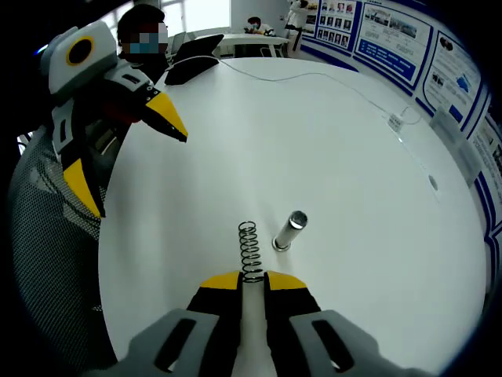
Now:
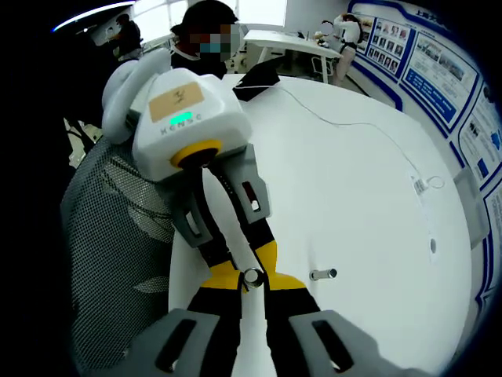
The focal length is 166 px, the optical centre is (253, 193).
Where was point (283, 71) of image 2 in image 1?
hidden
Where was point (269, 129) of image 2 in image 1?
[202, 96]
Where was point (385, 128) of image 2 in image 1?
[340, 80]
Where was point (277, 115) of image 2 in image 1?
[212, 85]
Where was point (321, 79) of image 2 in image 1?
hidden
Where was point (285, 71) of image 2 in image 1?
hidden
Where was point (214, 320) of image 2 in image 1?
on the gripper
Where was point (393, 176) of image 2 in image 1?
[360, 115]
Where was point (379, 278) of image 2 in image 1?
[385, 227]
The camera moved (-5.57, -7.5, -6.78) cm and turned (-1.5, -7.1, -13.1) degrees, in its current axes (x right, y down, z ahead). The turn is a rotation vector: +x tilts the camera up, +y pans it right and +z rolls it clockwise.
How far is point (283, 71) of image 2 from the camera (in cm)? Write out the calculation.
Match in image 1: hidden, so can't triangulate
Depth by eye ≈ 208.7 cm
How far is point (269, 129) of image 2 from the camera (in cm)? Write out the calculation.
Match in image 1: (202, 96)
Lens distortion: too large to triangulate
Depth by eye ≈ 35.6 cm
